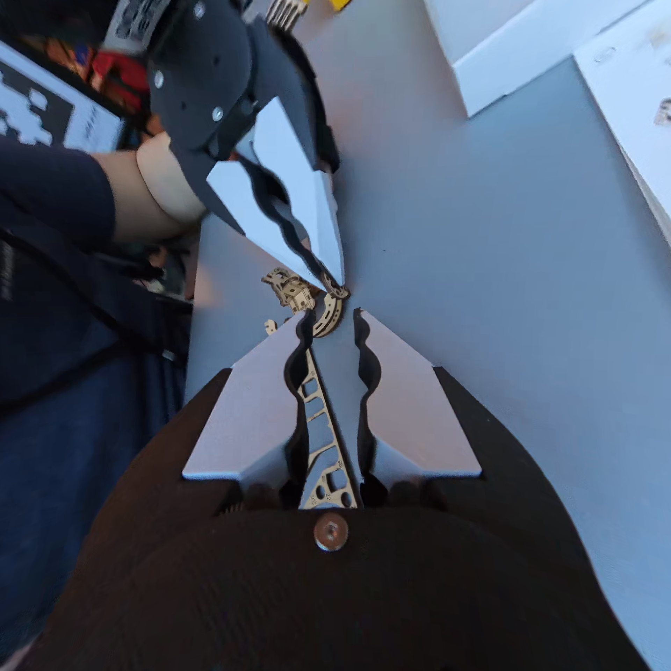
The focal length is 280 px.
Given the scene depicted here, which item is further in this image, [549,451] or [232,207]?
[232,207]

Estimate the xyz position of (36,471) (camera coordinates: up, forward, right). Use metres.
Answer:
(-0.100, 0.208, -0.221)

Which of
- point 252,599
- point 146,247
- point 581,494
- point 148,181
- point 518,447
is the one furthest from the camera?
point 146,247

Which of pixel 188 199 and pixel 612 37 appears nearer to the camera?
pixel 612 37

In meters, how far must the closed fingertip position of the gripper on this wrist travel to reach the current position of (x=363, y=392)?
0.055

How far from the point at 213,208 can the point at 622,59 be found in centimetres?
21.4

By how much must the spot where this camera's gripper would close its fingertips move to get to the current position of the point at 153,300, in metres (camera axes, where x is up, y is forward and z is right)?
(0.031, 0.196, -0.224)

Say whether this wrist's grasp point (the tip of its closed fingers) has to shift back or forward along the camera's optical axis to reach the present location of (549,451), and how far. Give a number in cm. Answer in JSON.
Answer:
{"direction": "back", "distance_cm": 4.0}

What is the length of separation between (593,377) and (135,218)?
460 millimetres

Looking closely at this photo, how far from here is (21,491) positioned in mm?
200

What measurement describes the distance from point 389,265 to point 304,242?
7.8cm

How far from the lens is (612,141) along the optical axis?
12.1cm

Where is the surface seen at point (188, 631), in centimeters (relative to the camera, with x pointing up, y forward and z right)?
(-4.2, 4.0, -2.1)

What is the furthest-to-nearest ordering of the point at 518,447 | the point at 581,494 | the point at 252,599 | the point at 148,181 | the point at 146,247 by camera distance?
the point at 146,247 > the point at 148,181 > the point at 581,494 > the point at 518,447 > the point at 252,599

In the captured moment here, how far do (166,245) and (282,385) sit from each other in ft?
7.730

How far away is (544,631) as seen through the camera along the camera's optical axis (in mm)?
40

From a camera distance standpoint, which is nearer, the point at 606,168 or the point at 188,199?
the point at 606,168

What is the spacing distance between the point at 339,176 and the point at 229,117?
0.095 m

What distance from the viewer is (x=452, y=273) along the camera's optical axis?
15.3 cm

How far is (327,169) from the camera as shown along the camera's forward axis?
165 millimetres

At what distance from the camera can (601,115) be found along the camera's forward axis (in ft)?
0.411

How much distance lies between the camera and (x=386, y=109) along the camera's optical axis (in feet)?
0.685

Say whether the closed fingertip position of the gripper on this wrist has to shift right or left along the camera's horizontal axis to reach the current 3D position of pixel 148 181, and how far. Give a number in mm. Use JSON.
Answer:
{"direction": "left", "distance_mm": 231}

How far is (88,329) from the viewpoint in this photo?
0.859 feet

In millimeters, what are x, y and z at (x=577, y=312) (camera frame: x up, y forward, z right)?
(9, 116, 100)

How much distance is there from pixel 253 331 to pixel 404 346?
0.606ft

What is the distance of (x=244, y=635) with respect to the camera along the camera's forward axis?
3.9 cm
